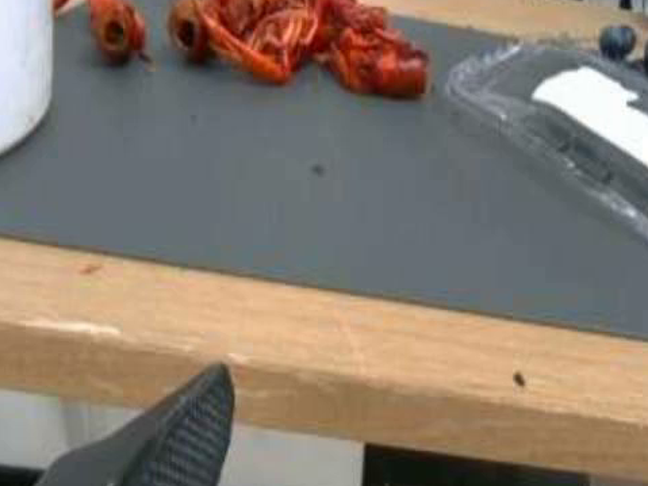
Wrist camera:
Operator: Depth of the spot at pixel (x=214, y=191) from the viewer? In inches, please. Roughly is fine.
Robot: 13in
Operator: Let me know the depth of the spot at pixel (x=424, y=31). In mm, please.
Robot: 589mm
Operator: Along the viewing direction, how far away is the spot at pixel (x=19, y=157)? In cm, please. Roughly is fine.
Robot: 33cm
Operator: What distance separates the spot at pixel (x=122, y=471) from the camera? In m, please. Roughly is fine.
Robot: 0.09m
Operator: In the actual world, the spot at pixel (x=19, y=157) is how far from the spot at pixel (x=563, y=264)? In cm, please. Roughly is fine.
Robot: 25cm
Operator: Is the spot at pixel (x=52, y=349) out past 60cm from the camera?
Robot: no
